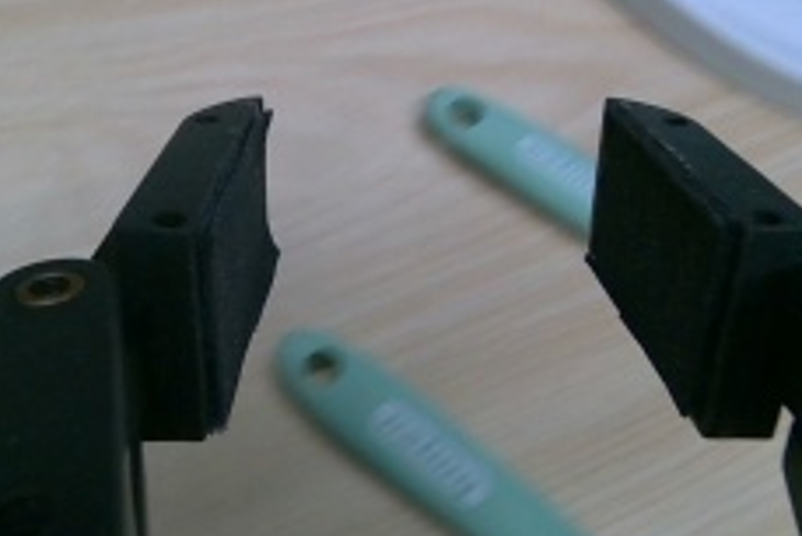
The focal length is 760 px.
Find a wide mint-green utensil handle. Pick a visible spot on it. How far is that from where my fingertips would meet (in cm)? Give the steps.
Where the fingertips would meet: pixel (450, 212), depth ≈ 11.4 cm
Wide mint-green utensil handle: pixel (351, 397), depth ≈ 13.9 cm
Forward = object depth − fingertip depth = 13.9 − 11.4 = 2.5 cm
Right of the fingertips ≈ -1.6 cm
Down from the fingertips ≈ 3.6 cm
Total distance = √(forward² + right² + down²) = √(2.5² + (-1.6)² + 3.6²) = 4.7 cm
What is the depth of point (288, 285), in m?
0.152
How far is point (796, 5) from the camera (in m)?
0.208
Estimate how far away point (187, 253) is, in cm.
7.5
